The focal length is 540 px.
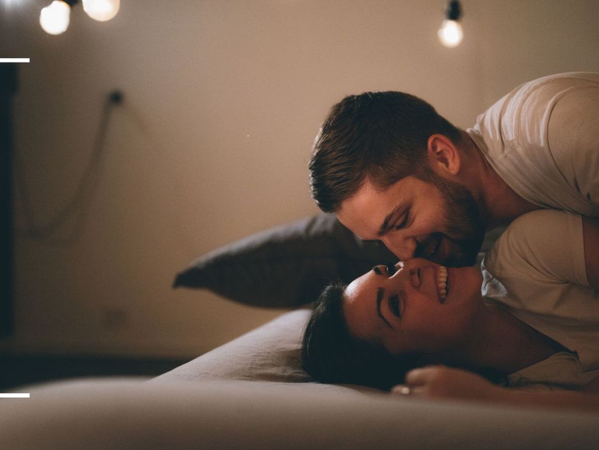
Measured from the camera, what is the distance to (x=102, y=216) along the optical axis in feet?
7.27

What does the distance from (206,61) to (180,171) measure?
43cm

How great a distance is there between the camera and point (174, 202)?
6.90 feet

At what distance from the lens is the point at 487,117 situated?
3.51ft

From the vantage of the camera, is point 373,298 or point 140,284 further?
point 140,284

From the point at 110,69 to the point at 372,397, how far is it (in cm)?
214

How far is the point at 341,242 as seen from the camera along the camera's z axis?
128cm

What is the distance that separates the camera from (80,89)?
2227mm

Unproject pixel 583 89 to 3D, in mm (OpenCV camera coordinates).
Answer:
(444, -211, 828)

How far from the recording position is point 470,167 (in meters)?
1.07

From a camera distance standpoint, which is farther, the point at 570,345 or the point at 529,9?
the point at 529,9

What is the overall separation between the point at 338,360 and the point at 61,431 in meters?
0.61

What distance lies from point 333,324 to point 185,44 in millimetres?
1500

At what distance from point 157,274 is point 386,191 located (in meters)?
1.37

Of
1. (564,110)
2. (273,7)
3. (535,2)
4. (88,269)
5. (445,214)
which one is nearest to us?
(564,110)

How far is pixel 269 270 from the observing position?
135cm

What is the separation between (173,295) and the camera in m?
2.12

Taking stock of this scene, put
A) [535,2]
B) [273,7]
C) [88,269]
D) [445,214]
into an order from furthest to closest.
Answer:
[88,269]
[273,7]
[535,2]
[445,214]

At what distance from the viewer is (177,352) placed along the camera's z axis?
2090mm

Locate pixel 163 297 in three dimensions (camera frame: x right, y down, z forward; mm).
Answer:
(-532, 286, 2131)

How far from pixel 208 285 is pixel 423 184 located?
65cm

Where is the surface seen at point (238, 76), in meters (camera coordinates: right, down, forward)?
(-0.22, -0.54, 1.97)

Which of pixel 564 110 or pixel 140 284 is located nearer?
pixel 564 110
